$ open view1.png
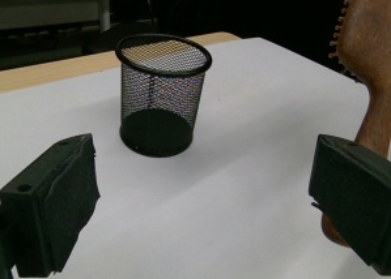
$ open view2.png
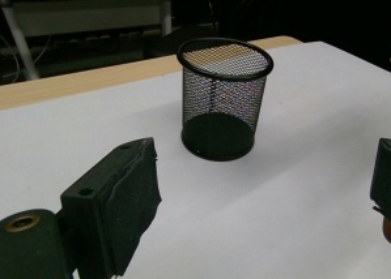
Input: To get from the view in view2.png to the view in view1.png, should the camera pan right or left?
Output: right
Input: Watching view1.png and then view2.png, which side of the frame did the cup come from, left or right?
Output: left
